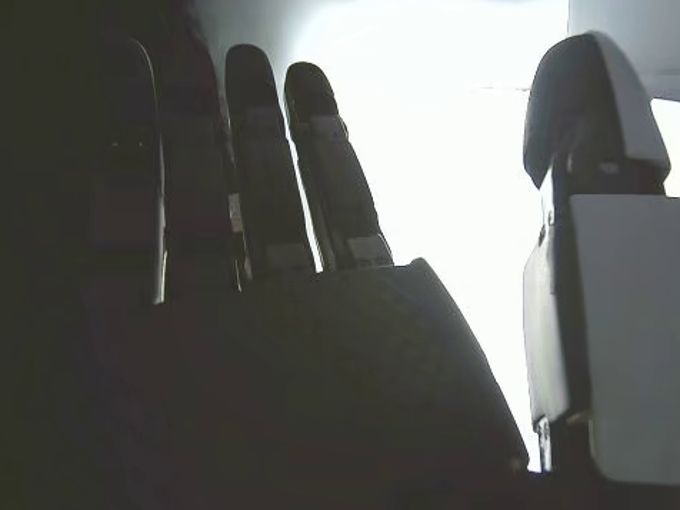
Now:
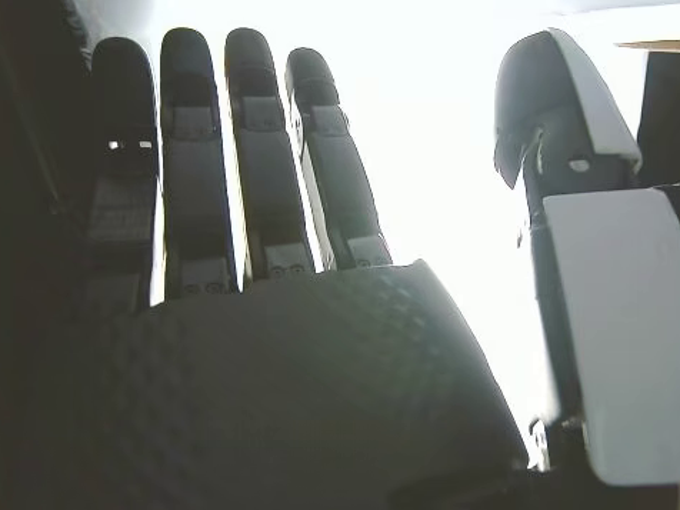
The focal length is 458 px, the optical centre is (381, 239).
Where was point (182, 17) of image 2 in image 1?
hidden
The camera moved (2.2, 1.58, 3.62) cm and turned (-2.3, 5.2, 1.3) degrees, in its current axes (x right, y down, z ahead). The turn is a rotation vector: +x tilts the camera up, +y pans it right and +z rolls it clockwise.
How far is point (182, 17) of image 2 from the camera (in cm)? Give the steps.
Same point in image 1: hidden, so can't triangulate
Estimated depth: about 25.9 cm
